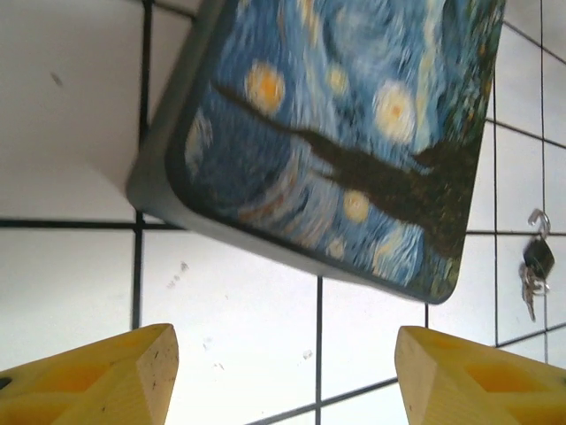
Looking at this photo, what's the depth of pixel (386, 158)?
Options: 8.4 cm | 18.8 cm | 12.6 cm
12.6 cm
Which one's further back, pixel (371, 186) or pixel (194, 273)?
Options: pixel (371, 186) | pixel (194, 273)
pixel (194, 273)
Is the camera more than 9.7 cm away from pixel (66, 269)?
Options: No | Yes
Yes
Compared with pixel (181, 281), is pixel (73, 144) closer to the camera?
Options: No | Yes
Yes
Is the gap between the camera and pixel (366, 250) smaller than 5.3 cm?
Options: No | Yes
No
